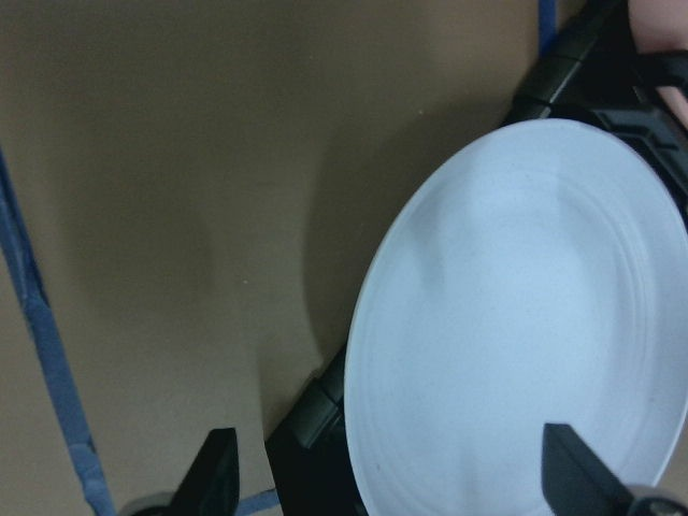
<question>how far in front of the tool tip is the plate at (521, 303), along the approach
Give it in inches.</question>
<answer>3.3 inches.</answer>
<question>In image terms, is the plate left of the end effector? Reply YES or NO.</question>
<answer>NO</answer>
<question>In the wrist-mounted camera's picture, how far above or below the tool's aim does the plate appear? Give it in inches.</question>
<answer>Nudge it 1.1 inches up.</answer>
